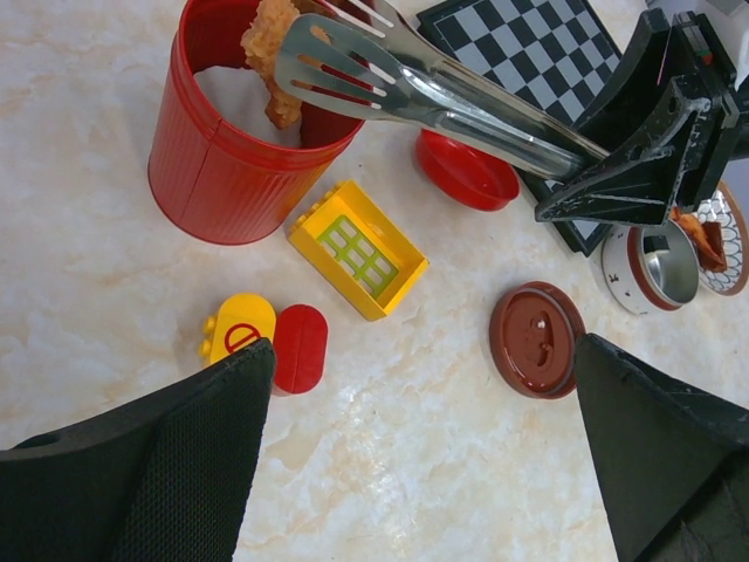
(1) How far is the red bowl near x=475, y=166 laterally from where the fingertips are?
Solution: 4.9 centimetres to the right
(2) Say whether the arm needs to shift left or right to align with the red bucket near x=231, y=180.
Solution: left
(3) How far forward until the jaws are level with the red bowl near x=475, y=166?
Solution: 34.4 centimetres
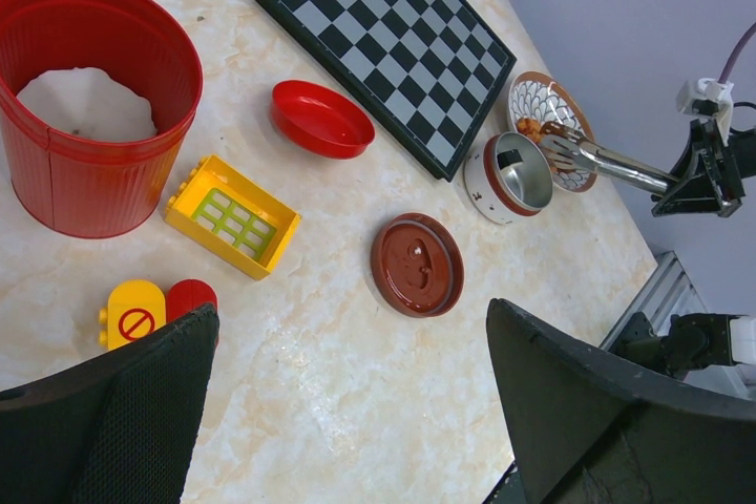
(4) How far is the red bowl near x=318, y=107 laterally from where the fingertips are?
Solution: 4.1 centimetres to the left
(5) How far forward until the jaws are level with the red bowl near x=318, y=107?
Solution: 36.1 centimetres
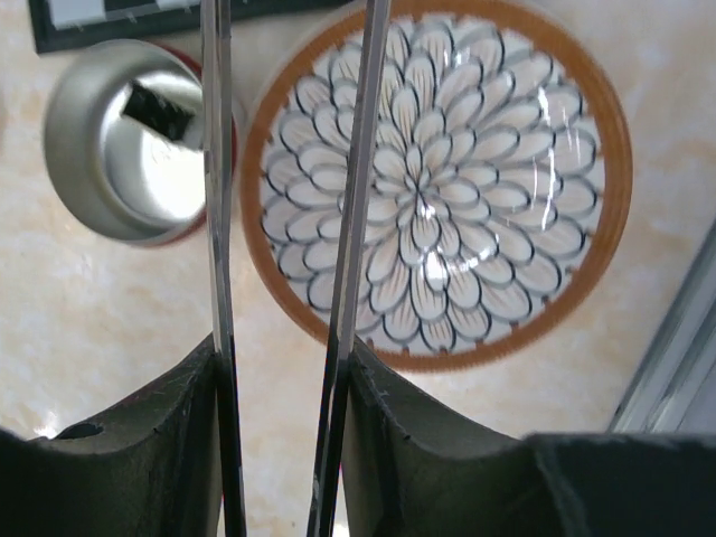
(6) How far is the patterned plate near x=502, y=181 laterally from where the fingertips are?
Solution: 12.2 centimetres to the right
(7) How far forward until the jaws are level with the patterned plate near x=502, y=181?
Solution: 13.6 centimetres
